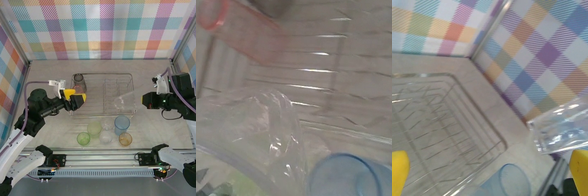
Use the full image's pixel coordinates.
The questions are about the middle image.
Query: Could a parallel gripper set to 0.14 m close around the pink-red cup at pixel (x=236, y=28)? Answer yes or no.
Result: yes
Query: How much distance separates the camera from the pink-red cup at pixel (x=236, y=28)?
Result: About 0.449 m.
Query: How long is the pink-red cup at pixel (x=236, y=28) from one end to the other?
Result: around 0.174 m
